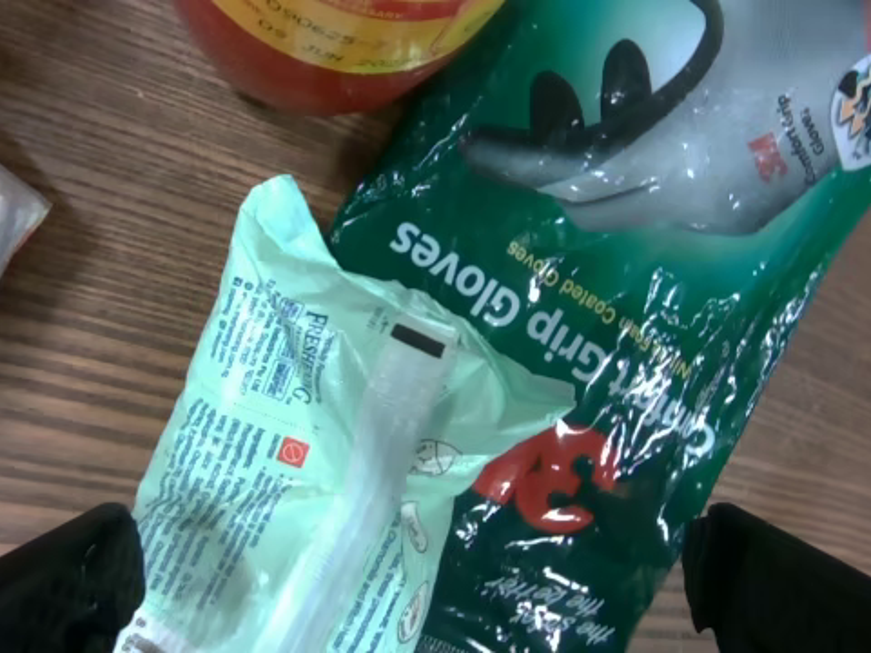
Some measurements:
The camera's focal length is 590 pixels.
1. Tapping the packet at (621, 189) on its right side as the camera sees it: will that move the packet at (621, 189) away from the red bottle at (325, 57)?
no
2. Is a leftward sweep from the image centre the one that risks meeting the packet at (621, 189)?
no
